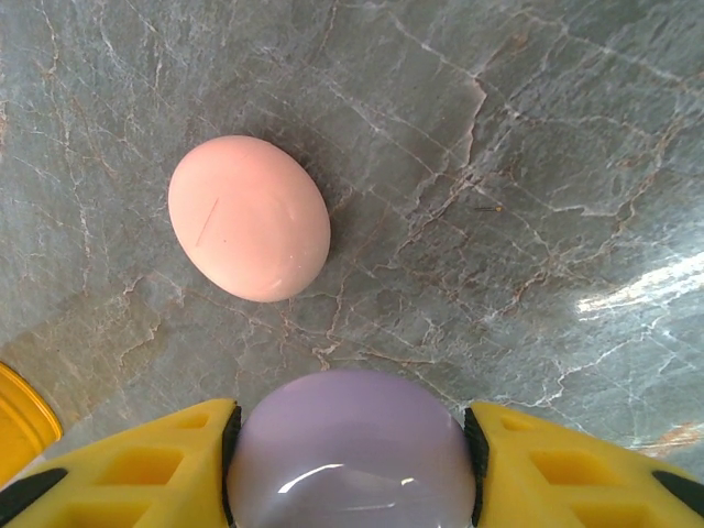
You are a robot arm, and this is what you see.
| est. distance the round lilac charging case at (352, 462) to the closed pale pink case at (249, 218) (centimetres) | 6.4 |
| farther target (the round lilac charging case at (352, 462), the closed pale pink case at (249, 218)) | closed pale pink case |
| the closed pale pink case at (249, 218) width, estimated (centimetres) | 4.8 |
